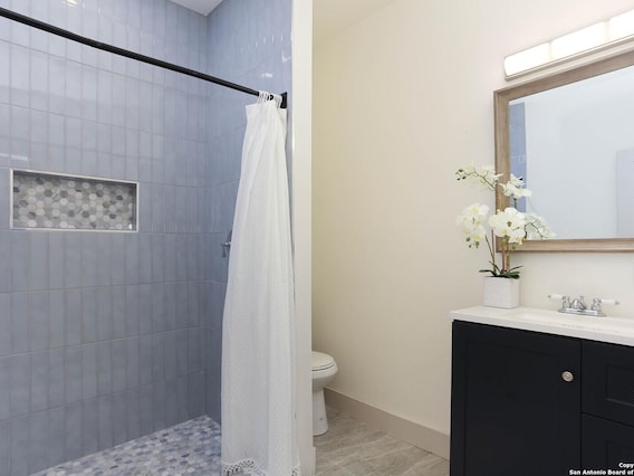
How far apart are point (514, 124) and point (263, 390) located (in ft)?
5.77

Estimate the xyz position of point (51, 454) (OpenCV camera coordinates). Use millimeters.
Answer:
(-1405, 1145, 2062)

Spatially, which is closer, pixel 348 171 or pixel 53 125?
pixel 53 125

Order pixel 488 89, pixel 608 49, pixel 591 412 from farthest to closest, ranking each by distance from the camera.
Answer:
pixel 488 89 → pixel 608 49 → pixel 591 412

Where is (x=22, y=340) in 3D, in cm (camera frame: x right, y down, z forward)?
(-151, 52, 199)

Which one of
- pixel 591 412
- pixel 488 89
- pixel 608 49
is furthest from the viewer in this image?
pixel 488 89

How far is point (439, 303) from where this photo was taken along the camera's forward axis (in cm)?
226

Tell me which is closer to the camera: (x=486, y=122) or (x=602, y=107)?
(x=602, y=107)

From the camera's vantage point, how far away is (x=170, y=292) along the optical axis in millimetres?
2536

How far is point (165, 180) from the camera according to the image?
253 cm

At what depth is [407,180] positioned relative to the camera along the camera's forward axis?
7.96 ft

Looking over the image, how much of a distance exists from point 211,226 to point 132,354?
3.04 feet

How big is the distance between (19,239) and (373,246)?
6.60ft

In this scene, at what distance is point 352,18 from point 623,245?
6.98 ft

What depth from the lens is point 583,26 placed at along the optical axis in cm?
177

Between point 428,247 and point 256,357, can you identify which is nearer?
point 256,357

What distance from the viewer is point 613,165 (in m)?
1.69

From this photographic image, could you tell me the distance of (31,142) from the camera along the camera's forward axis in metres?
2.03

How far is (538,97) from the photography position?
1.90 metres

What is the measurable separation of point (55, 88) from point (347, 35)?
6.21ft

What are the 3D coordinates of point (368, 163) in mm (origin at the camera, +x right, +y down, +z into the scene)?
(350, -502, 2674)

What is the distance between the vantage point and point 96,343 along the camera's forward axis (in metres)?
2.23

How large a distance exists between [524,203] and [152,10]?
8.08ft
